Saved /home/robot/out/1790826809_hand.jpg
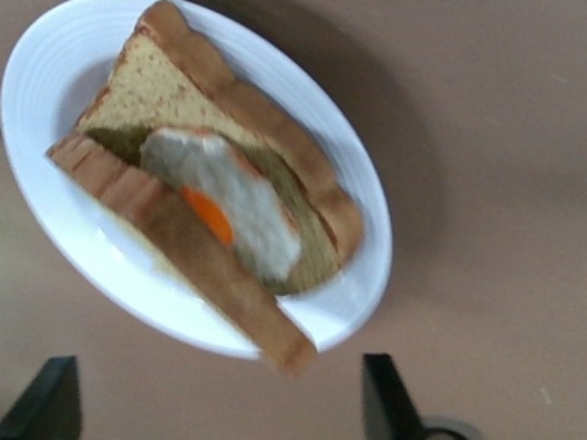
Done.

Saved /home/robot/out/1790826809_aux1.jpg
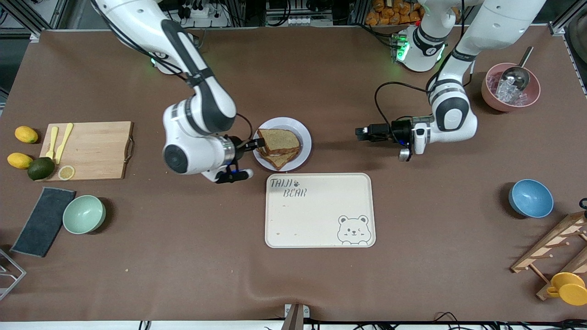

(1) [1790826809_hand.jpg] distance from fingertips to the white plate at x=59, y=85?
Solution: Around 19cm
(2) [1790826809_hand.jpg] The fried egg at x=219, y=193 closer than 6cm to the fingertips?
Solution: No
